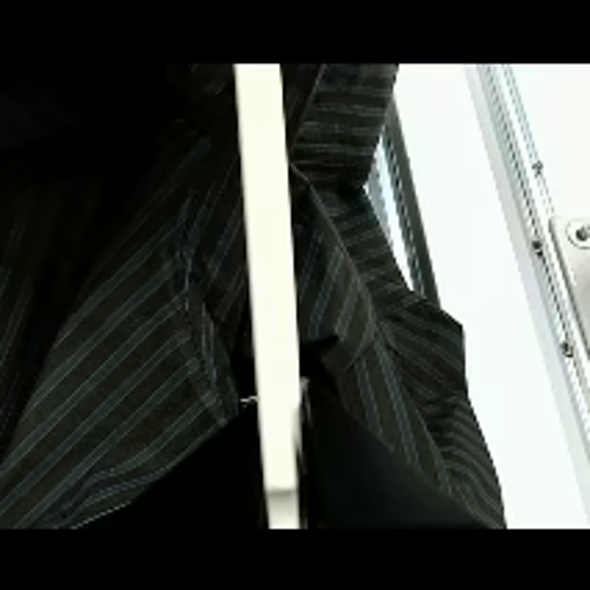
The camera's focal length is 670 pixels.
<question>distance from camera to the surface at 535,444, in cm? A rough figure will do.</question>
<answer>37</answer>
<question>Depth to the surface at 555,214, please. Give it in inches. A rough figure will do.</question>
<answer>17</answer>
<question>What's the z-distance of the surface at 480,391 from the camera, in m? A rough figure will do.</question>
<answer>0.38</answer>
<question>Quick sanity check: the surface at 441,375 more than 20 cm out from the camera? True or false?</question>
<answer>True</answer>
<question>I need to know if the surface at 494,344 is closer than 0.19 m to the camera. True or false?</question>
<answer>False</answer>
